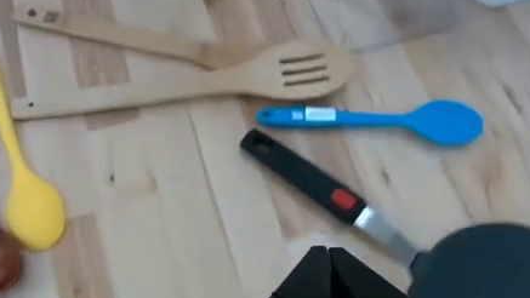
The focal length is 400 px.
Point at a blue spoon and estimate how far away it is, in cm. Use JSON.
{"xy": [445, 121], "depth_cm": 35.3}
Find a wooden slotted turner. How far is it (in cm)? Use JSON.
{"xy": [297, 72], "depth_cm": 36.1}
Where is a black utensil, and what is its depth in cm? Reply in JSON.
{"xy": [516, 273], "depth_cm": 28.1}
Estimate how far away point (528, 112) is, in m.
0.38
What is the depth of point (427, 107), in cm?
35.7
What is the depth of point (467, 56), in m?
0.40
